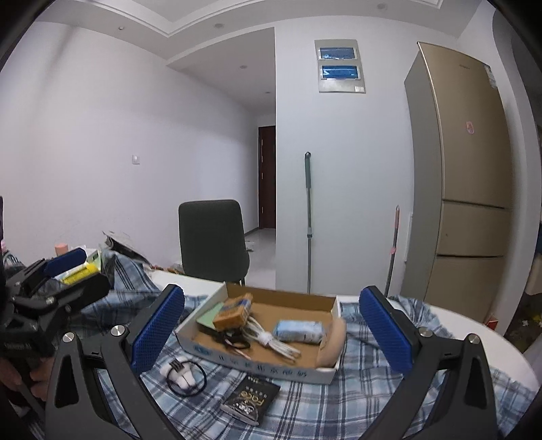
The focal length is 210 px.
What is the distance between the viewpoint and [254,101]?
325.8 centimetres

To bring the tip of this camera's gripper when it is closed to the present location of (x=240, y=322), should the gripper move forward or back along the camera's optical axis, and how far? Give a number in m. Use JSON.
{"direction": "forward", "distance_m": 0.167}

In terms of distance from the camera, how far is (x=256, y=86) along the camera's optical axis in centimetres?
259.1

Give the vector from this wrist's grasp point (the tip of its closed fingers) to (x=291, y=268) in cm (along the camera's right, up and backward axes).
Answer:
(16.1, -28.0, -139.1)

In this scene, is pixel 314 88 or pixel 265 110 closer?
pixel 314 88

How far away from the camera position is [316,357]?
0.896 feet

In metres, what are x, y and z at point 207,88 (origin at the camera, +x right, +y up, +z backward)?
(-0.885, 1.947, -2.370)

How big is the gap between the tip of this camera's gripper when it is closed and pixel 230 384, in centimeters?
20.6

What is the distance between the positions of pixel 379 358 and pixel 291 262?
126.8cm

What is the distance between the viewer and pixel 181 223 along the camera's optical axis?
108.0 cm

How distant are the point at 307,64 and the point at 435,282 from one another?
1.61 metres

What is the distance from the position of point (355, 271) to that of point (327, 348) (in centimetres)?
126.5

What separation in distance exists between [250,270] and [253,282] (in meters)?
0.29

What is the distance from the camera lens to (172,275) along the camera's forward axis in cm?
56.7

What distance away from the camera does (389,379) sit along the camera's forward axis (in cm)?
20.2

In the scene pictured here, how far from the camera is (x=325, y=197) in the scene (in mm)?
1352

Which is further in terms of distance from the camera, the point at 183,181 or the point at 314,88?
the point at 183,181

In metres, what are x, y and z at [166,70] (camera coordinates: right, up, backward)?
(-1.154, 1.729, -1.617)

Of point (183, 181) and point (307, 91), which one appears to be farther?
point (183, 181)

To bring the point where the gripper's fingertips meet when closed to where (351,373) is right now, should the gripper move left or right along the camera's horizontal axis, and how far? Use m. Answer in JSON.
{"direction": "right", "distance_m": 0.117}

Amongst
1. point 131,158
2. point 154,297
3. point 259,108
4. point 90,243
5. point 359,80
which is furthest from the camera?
point 259,108

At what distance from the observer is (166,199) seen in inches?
80.97

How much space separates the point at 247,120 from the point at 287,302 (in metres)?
3.96

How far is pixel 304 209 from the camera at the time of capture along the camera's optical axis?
141.3cm

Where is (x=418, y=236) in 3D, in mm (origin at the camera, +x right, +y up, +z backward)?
(890, -61, -1020)

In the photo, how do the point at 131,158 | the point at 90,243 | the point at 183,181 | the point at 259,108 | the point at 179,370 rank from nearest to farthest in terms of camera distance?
the point at 179,370 < the point at 90,243 < the point at 131,158 < the point at 183,181 < the point at 259,108

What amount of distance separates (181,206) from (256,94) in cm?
280.4
